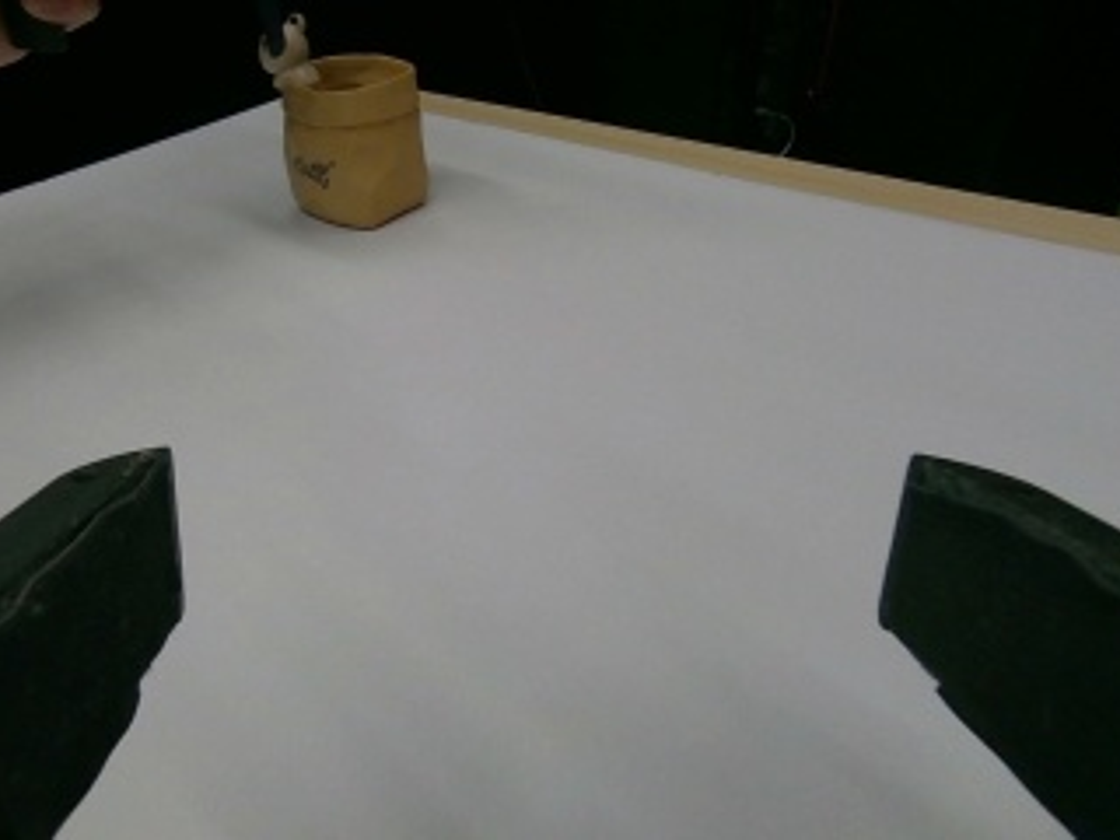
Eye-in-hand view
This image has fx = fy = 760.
Please work out how wide the small beige sack-shaped pot is. Measure in cm. Just the number. 7.7
